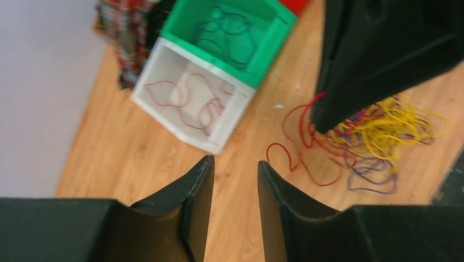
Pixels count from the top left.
Is the white plastic bin at 195,99 positioned less than 140 mm from the arm's fingertips?
No

What side-to-side motion aligns the claw with the green plastic bin at 232,32? I need it in millimeters. Answer in a sentence.
Taken left-right from the claw, the green plastic bin at 232,32 is located 11 mm to the left.

Along the approach direction, how far must the gripper still advance to reach the green plastic bin at 232,32? I need it in millimeters. Answer in a sentence.
Only counting the approach direction, the green plastic bin at 232,32 is forward of the fingertip plane by 326 mm.

